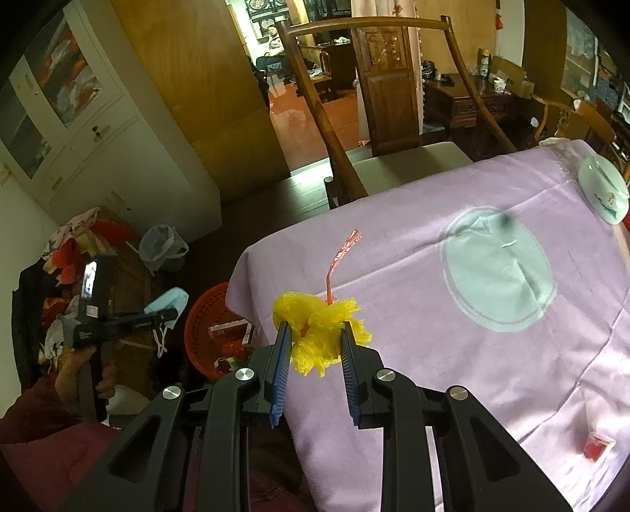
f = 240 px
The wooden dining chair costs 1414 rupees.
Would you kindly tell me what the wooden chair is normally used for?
It is normally used for sitting on.
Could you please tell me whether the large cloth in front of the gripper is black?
No, it's light purple.
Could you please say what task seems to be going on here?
A hand-held gripper seems to be picking up or moving a crumpled yellow item beside the table.
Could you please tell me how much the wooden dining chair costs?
The wooden dining chair costs 1414 rupees.
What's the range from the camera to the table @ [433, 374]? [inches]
7.3
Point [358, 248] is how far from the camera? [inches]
10.0
